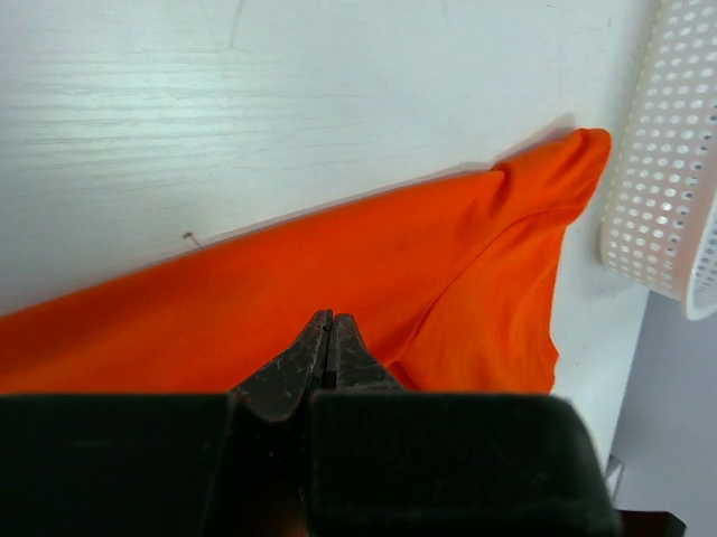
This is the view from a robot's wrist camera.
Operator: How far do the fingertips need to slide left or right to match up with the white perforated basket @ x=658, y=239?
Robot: 27.0 cm right, roughly.
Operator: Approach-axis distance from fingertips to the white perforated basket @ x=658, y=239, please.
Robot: I'd say 18.0 cm.
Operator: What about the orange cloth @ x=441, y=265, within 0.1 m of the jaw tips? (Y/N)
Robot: N
